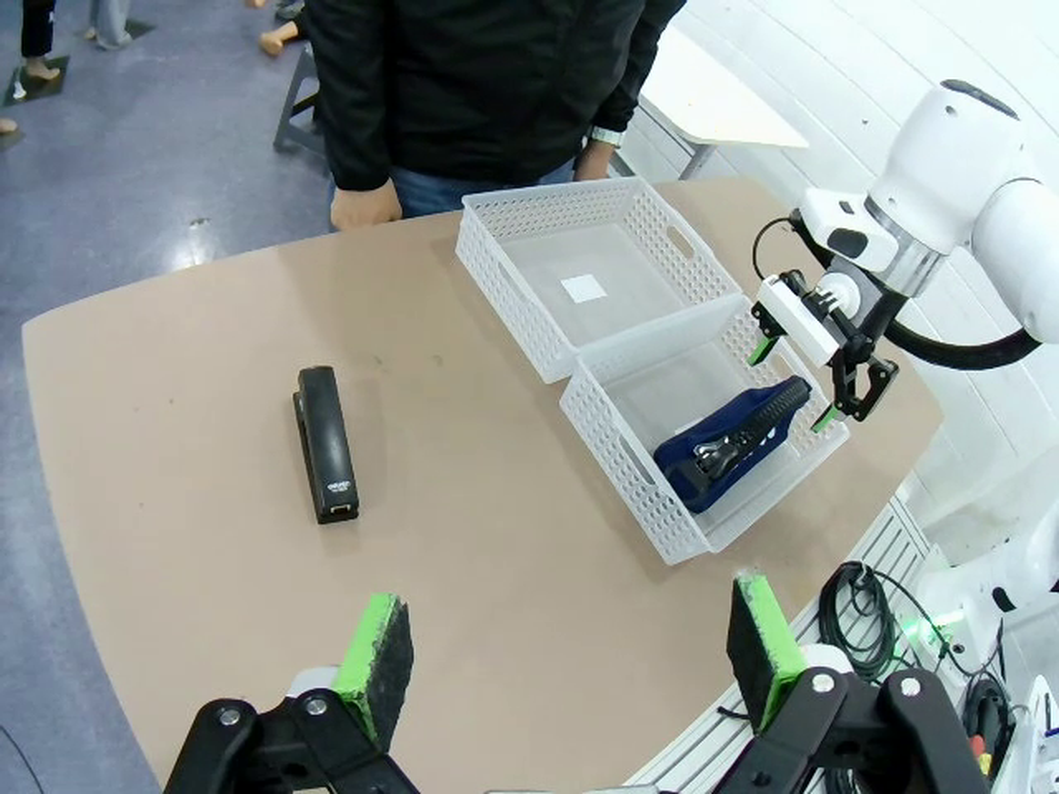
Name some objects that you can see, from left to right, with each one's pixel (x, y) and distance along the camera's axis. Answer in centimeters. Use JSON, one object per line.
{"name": "black stapler", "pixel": [316, 404], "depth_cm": 42.7}
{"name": "white plastic basket", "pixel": [568, 268], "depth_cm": 69.3}
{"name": "white paper label", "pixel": [584, 288], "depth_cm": 68.8}
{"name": "white plastic basket", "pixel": [632, 391], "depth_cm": 63.2}
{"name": "white table", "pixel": [690, 95], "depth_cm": 118.5}
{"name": "dark blue stapler", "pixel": [705, 460], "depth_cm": 51.8}
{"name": "white table", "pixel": [894, 545], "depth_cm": 91.5}

